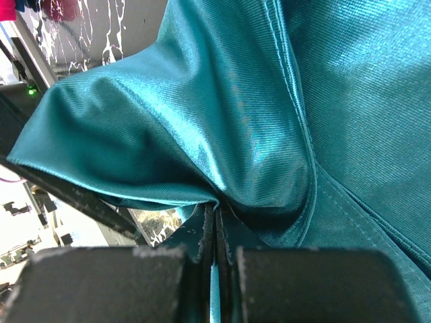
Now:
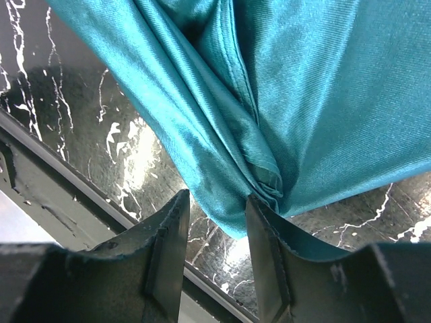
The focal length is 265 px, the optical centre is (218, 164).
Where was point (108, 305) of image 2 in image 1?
on the gripper
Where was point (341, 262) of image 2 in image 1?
on the gripper
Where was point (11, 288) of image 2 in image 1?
on the gripper
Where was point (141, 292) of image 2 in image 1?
on the gripper
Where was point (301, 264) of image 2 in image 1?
on the gripper
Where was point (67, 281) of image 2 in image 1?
on the gripper
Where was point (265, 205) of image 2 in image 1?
on the gripper
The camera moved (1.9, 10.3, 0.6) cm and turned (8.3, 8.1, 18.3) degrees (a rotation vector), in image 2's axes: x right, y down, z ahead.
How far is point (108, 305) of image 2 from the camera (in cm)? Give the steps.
In image 1: it moves with the camera, so can't triangulate
Depth: about 5.0 cm
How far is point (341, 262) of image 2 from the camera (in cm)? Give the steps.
In image 1: it moves with the camera, so can't triangulate
Depth: about 4.0 cm
